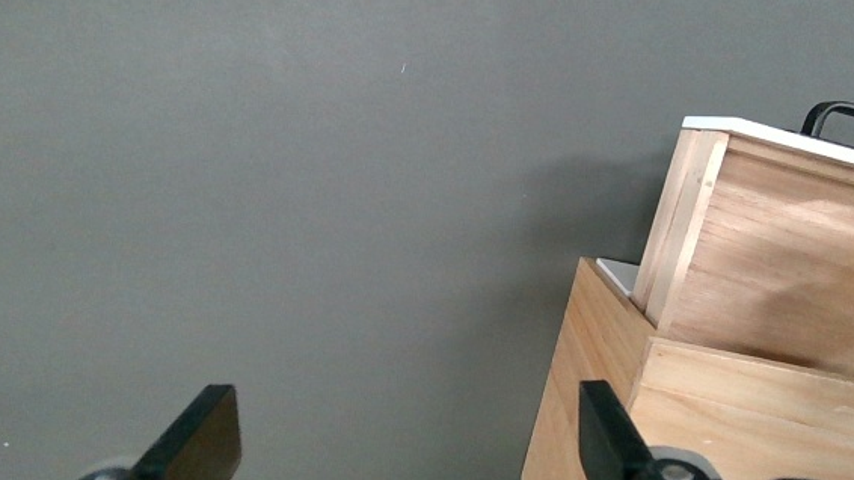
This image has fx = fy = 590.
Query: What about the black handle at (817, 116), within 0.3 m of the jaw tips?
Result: no
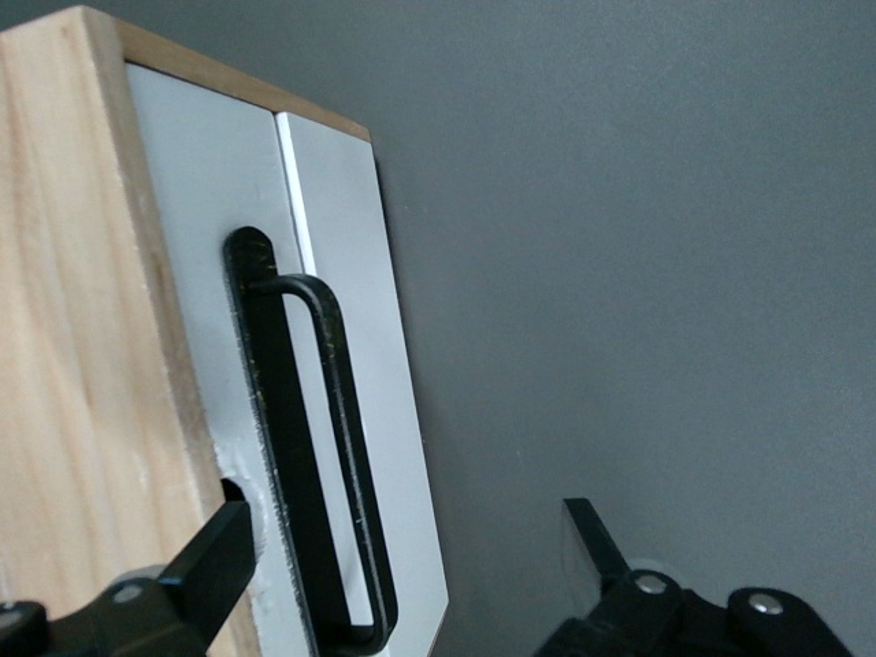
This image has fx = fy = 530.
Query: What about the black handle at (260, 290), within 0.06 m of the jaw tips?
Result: no
